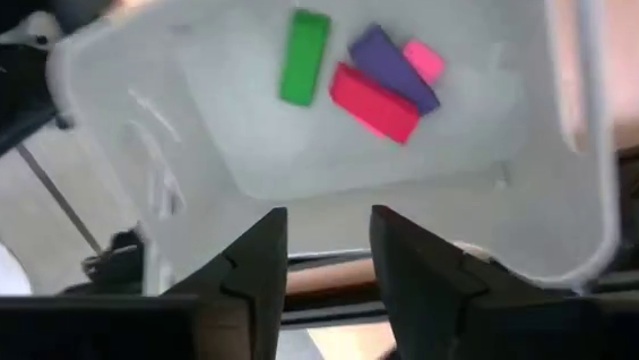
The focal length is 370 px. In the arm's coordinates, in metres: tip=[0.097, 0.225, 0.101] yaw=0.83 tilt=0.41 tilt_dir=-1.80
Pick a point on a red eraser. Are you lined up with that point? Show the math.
Red eraser: at (382, 110)
Going straight down, the gripper lands at: (379, 105)
Gap right in the picture ≈ 0.002 m
Gap up in the picture ≈ -0.002 m
Picture right, in the arm's axes = (cos(yaw), sin(yaw)) = (cos(0.83), sin(0.83)) = (0.675, 0.738)
Picture up, in the arm's axes = (-sin(yaw), cos(yaw)) = (-0.738, 0.675)
Move = gap right × picture right + gap up × picture up = 0.002 × (0.675, 0.738) + (-0.002) × (-0.738, 0.675) = (0.003, 0.000) m
Target = tip + move = (0.097, 0.225) + (0.003, 0.000) = (0.100, 0.225) m
Length of the move = √(0.003² + 0.000²) = 0.003 m
Lined up (within 0.02 m)? 0.003 < 0.02, so yes
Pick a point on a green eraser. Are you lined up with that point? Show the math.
Green eraser: at (309, 24)
Going straight down, the gripper lands at: (379, 105)
Gap right in the picture ≈ -0.041 m
Gap up in the picture ≈ 0.033 m
Picture right, in the arm's axes = (cos(yaw), sin(yaw)) = (cos(0.83), sin(0.83)) = (0.675, 0.738)
Picture up, in the arm's axes = (-sin(yaw), cos(yaw)) = (-0.738, 0.675)
Move = gap right × picture right + gap up × picture up = -0.041 × (0.675, 0.738) + 0.033 × (-0.738, 0.675) = (-0.052, -0.008) m
Target = tip + move = (0.097, 0.225) + (-0.052, -0.008) = (0.045, 0.217) m
Length of the move = √((-0.052)² + (-0.008)²) = 0.053 m
Lined up (within 0.02 m)? 0.053 ≥ 0.02, so no
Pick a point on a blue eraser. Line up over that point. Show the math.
Blue eraser: at (379, 60)
Going straight down, the gripper lands at: (379, 105)
Gap right in the picture ≈ -0.003 m
Gap up in the picture ≈ 0.020 m
Picture right, in the arm's axes = (cos(yaw), sin(yaw)) = (cos(0.83), sin(0.83)) = (0.675, 0.738)
Picture up, in the arm's axes = (-sin(yaw), cos(yaw)) = (-0.738, 0.675)
Move = gap right × picture right + gap up × picture up = -0.003 × (0.675, 0.738) + 0.020 × (-0.738, 0.675) = (-0.017, 0.011) m
Target = tip + move = (0.097, 0.225) + (-0.017, 0.011) = (0.080, 0.236) m
Length of the move = √((-0.017)² + 0.011²) = 0.02025 m
Already lined up (within 0.02 m)? 0.02025 ≥ 0.02, so no
